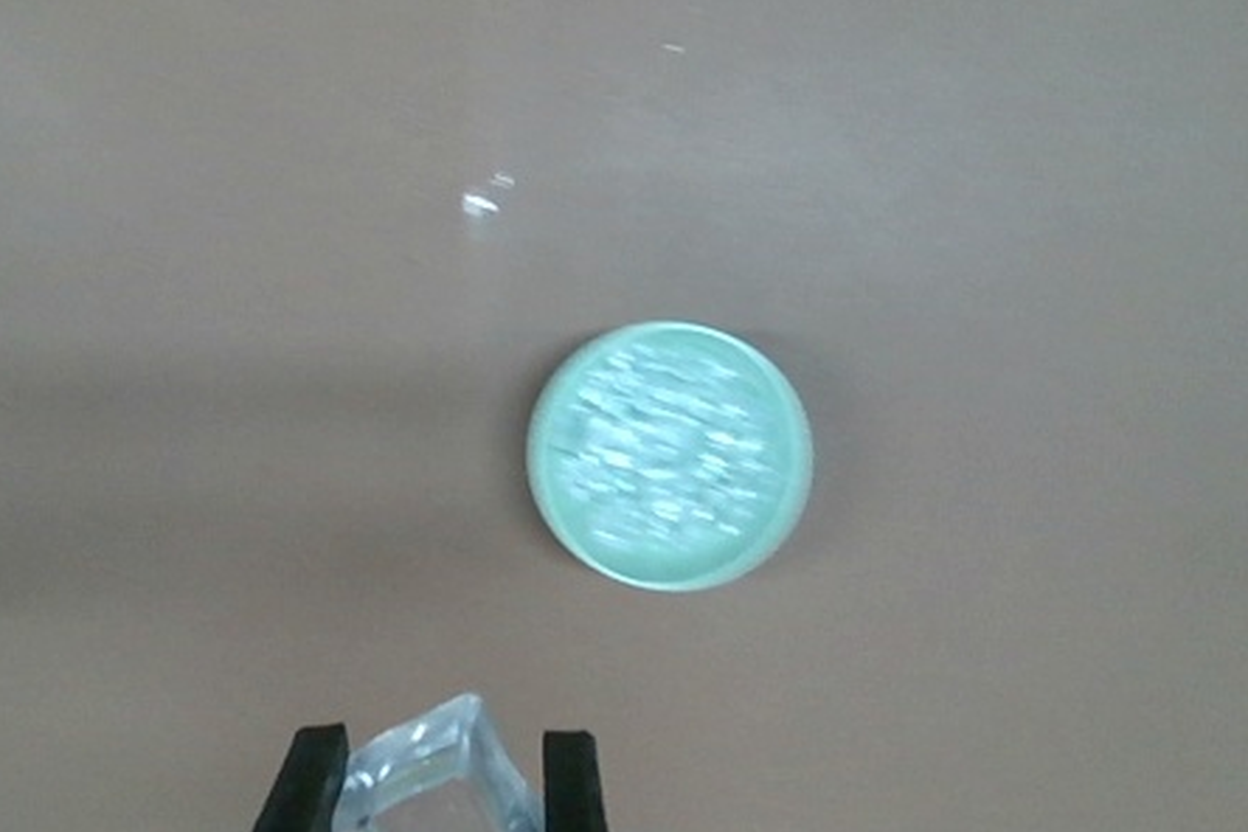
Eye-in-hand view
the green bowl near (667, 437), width 5.5 inches
